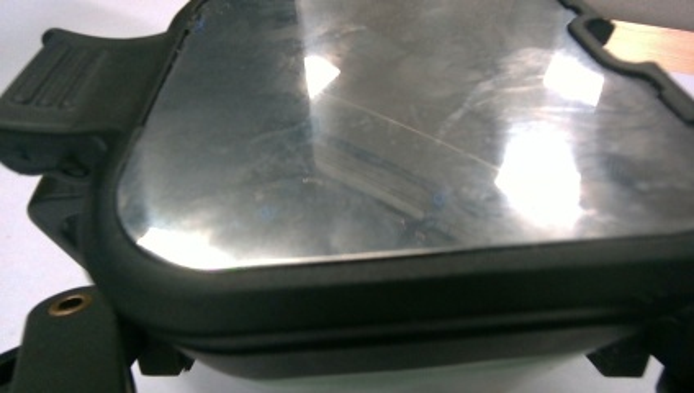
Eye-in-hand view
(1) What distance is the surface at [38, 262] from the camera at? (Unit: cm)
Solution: 14.6
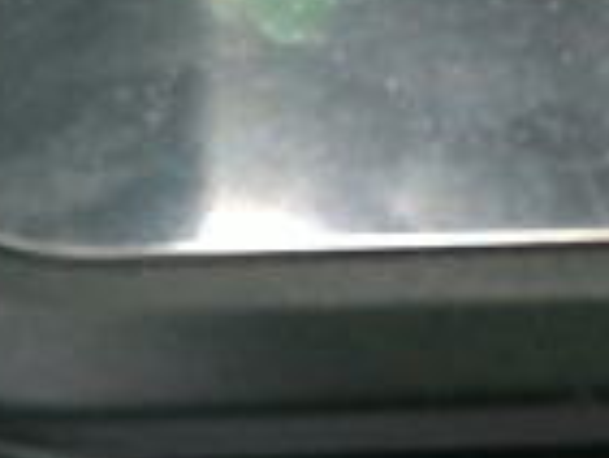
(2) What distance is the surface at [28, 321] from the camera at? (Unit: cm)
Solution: 5.8
